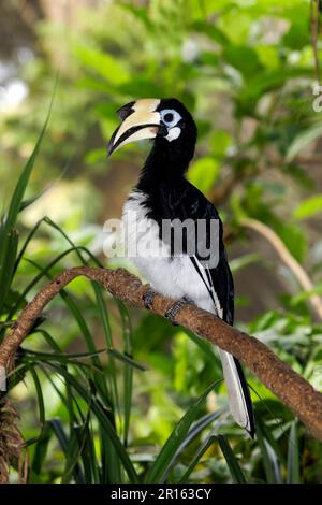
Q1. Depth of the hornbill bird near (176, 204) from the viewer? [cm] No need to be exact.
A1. 163 centimetres

